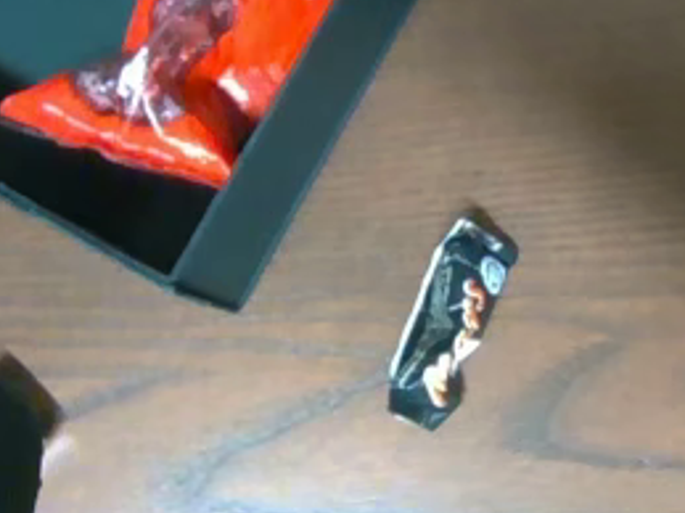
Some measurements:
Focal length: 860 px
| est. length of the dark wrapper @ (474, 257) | 8.3 cm |
